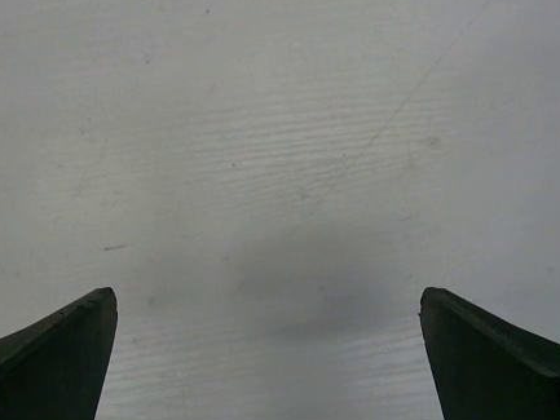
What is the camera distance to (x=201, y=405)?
0.23 meters

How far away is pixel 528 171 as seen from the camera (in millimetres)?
223

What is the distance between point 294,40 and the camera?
0.23 m

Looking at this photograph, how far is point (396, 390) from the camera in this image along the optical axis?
22.5 centimetres

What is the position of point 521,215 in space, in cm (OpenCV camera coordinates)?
(10.6, 0.2, 22.3)

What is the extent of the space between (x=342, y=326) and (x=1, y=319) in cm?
15.8

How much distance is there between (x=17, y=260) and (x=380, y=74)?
0.611 feet

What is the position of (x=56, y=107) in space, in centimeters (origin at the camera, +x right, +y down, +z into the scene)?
(-10.3, -4.7, 23.3)

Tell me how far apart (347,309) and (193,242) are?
0.248 ft

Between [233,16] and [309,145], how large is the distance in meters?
0.07

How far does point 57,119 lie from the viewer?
0.23 meters

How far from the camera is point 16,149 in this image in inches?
9.21

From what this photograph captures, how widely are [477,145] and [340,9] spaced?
0.277 feet

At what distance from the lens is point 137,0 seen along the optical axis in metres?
0.23

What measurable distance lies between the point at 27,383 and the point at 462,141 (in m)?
0.19

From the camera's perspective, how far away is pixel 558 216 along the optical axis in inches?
8.75

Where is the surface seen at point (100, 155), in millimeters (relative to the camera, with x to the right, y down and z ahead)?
(-82, -25, 232)

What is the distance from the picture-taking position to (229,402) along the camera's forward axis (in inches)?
9.02
